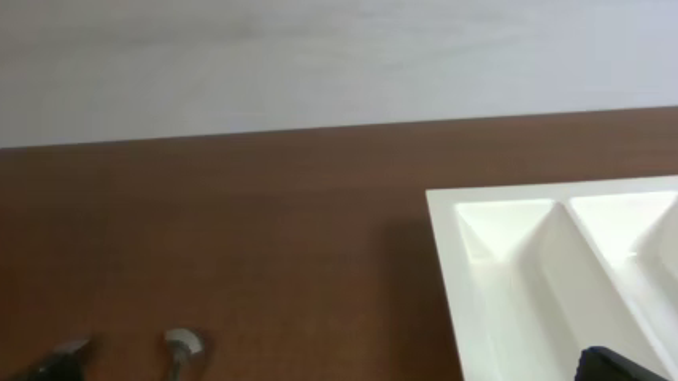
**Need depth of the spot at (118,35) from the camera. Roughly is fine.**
The camera is 58 centimeters from the spot at (118,35).

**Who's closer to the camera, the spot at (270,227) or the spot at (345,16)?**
That would be the spot at (270,227).

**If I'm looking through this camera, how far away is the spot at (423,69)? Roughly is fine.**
Around 58 centimeters.

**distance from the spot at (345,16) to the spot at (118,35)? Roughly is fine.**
26 centimeters

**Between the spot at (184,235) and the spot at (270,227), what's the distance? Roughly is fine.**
Approximately 7 centimeters.

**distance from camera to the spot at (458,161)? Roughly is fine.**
Around 52 centimeters.

